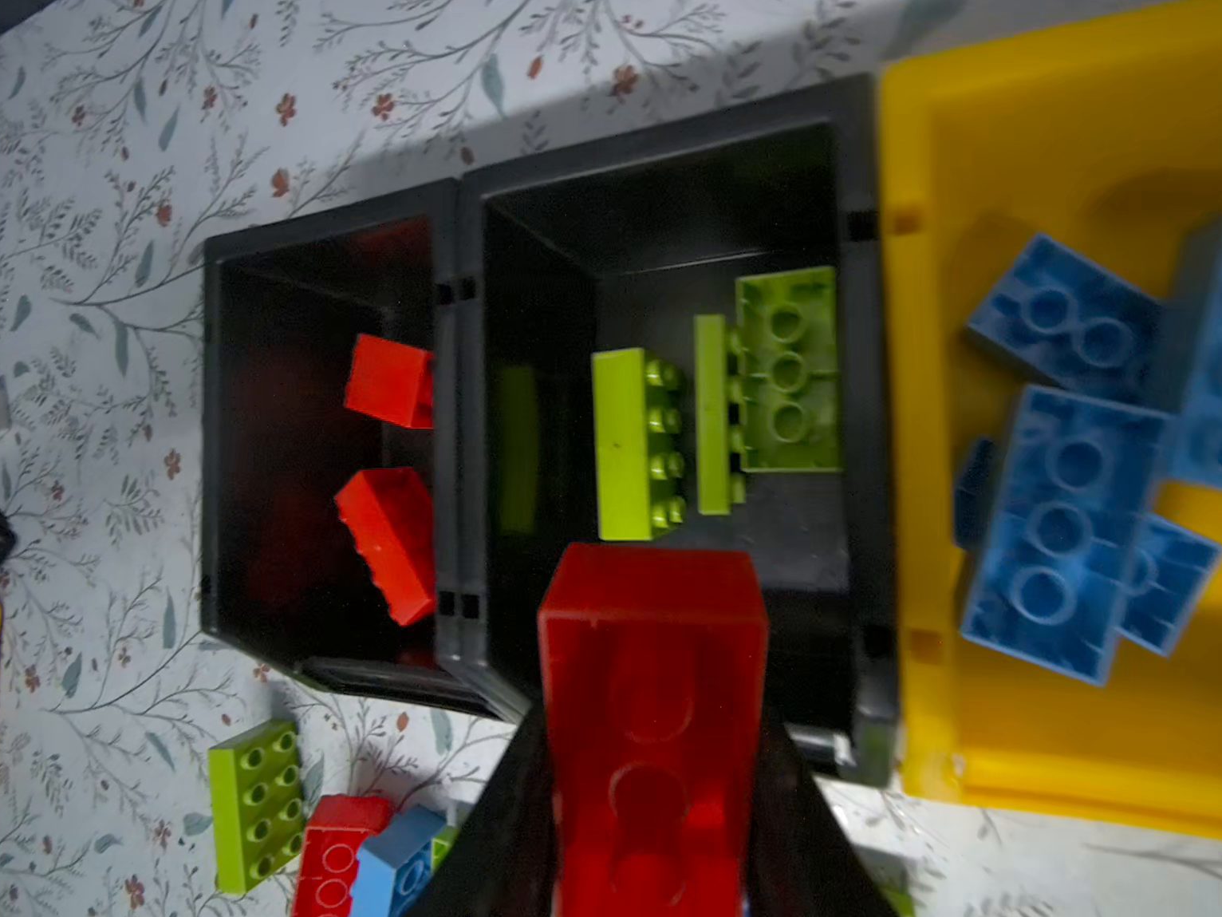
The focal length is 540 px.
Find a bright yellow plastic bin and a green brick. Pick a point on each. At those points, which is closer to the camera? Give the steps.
Bright yellow plastic bin: pixel (1099, 132), depth: about 13.2 cm
Green brick: pixel (636, 385), depth: about 19.2 cm
Compare the depths: 13.2 < 19.2
Closer: bright yellow plastic bin
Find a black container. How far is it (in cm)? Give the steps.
Pixel: (323, 278)
Edges: (317, 213), (346, 692)
Apparent size = sqrt((346 - 317)^2 + (692 - 213)^2) = 480 px
Actual size: about 18.3 cm
Depth = focal length * actual size / apparent size = 540 * 18.3 / 480 = 20.6 cm
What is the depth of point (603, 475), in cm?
19.5
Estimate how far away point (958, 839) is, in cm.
18.2
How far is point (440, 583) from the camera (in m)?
0.164
